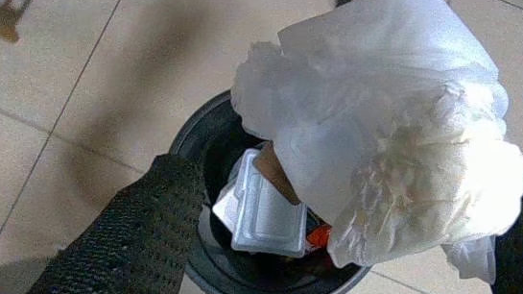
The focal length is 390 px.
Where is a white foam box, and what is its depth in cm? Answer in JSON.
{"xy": [269, 221], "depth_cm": 54.7}
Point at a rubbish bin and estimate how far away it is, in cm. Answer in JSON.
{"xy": [196, 268], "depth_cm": 40.2}
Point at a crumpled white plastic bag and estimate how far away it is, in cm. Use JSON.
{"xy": [384, 158], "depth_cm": 7.2}
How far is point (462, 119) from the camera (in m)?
0.066
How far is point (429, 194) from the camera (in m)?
0.066
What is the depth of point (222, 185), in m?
0.576
